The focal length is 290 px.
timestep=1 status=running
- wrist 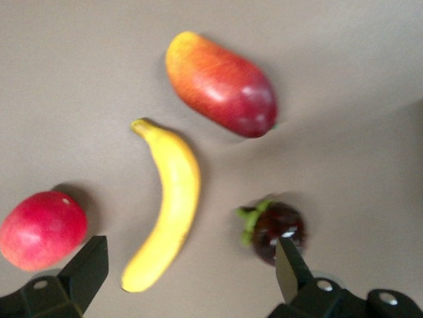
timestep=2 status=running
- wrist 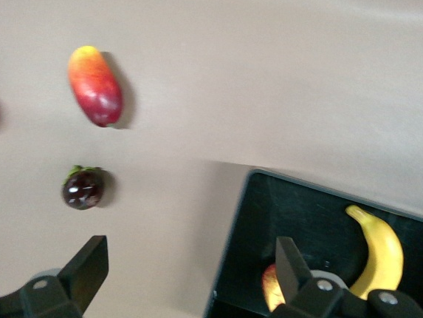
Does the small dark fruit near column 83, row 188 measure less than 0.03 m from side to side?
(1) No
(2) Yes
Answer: 1
